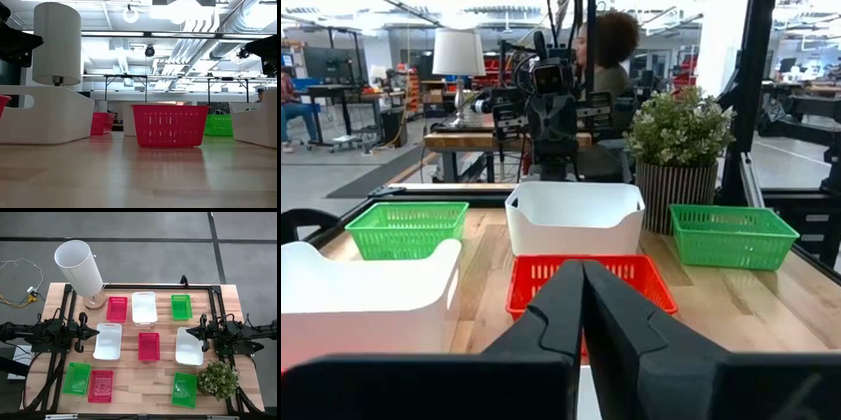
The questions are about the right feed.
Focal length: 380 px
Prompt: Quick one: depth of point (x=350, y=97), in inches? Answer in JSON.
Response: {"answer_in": 181.3}

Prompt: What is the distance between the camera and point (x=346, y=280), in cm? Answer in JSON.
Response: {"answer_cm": 40.6}

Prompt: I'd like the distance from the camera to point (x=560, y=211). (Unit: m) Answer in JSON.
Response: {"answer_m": 0.661}

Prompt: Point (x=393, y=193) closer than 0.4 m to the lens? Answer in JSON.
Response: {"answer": false}

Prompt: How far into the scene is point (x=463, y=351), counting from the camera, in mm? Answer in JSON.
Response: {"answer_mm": 369}

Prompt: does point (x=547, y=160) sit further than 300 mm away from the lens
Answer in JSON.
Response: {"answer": true}

